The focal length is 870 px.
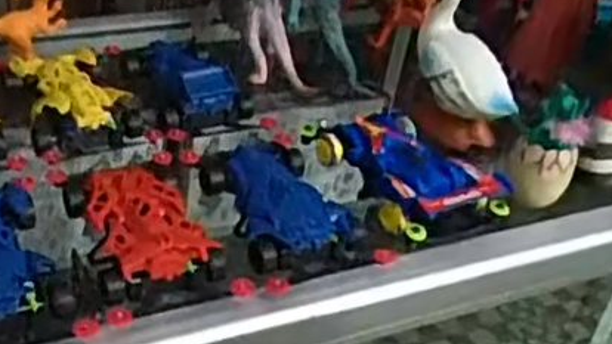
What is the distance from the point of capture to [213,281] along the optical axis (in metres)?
0.528

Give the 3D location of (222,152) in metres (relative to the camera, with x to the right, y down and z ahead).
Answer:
(-0.060, -0.014, 0.617)

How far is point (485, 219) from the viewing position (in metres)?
0.603

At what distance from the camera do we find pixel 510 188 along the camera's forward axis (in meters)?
0.600

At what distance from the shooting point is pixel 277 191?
558 millimetres

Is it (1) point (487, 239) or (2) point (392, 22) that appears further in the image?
(2) point (392, 22)

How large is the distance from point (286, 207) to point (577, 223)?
0.221m

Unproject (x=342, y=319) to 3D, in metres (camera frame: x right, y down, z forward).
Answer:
(0.022, 0.090, 0.540)

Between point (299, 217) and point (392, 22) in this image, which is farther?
point (392, 22)

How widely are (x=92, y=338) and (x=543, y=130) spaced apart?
0.327 meters

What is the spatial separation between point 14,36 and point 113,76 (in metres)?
0.091

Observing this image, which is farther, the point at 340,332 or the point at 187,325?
the point at 340,332

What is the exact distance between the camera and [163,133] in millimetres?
632

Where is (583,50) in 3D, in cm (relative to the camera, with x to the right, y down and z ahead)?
(24.5, -10.8, 79.5)

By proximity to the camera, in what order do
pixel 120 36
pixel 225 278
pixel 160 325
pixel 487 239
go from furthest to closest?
pixel 120 36, pixel 487 239, pixel 225 278, pixel 160 325

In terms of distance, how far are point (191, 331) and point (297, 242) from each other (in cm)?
9.3

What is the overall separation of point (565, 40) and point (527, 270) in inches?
10.29

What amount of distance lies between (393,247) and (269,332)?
0.347 ft

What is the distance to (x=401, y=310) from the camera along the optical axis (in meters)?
0.559

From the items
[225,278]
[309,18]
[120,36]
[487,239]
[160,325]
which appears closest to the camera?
[160,325]

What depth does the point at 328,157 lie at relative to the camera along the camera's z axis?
643 mm

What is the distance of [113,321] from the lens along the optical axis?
47.2cm

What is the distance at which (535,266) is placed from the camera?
0.600 metres
